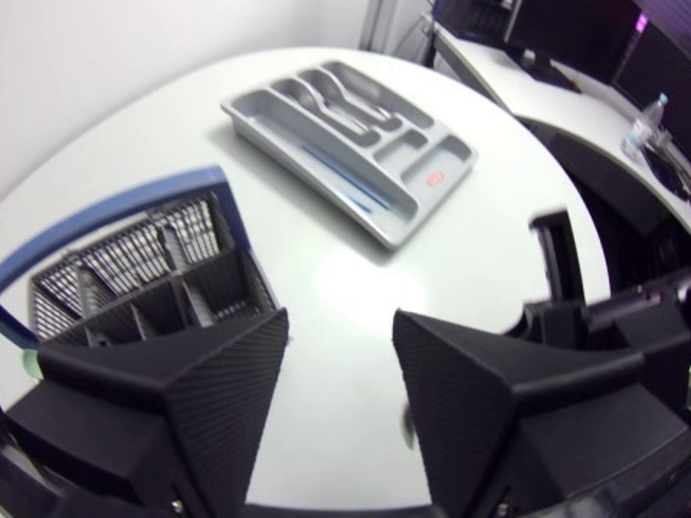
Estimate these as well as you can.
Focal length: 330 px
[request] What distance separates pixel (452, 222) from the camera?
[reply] Roughly 47.1 cm from the viewpoint.
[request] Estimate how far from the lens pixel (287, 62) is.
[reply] That's 65.0 cm.
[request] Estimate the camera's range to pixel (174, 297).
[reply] That's 25.0 cm.
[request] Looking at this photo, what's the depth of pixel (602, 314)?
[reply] The depth is 11.9 cm.
